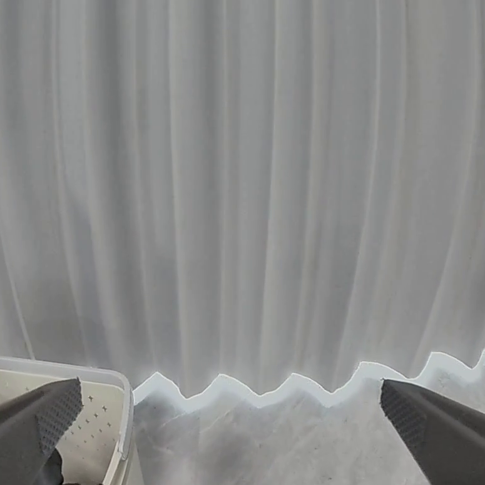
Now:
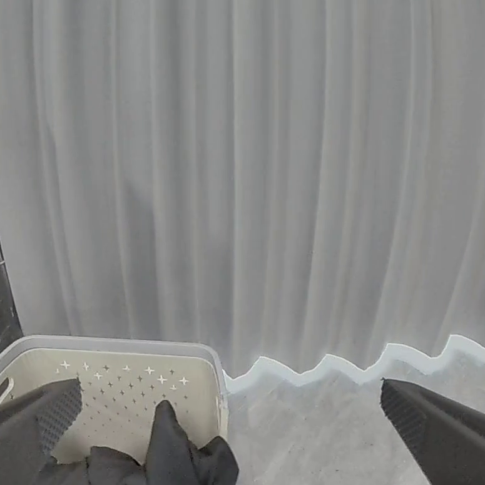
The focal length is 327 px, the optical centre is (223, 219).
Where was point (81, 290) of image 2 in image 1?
[27, 301]
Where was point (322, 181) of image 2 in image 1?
[274, 187]
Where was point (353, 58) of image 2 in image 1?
[309, 47]
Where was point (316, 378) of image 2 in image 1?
[279, 400]
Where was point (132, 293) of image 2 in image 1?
[82, 305]
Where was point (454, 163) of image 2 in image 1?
[432, 164]
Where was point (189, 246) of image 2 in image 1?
[133, 258]
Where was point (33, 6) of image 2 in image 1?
out of view
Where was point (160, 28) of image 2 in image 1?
[92, 24]
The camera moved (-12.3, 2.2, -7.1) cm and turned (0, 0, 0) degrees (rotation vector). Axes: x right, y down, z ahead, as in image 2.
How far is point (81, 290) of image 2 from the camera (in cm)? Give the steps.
In image 1: (27, 301)
Lens distortion: too large to triangulate
Depth ≈ 80.9 cm
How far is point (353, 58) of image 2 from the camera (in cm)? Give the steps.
In image 1: (309, 47)
Lens distortion: too large to triangulate
Depth ≈ 66.4 cm
